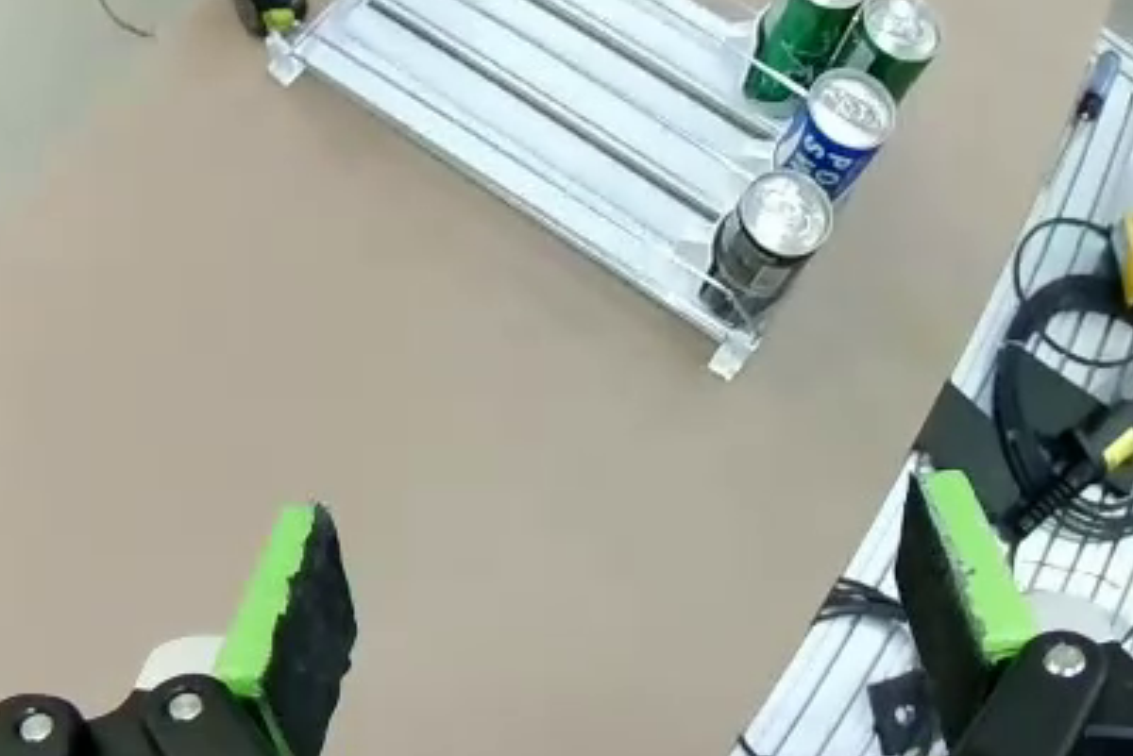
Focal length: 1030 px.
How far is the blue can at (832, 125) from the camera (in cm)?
57.0
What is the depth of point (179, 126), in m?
0.68
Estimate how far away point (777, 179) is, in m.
0.55
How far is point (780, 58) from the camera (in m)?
0.65
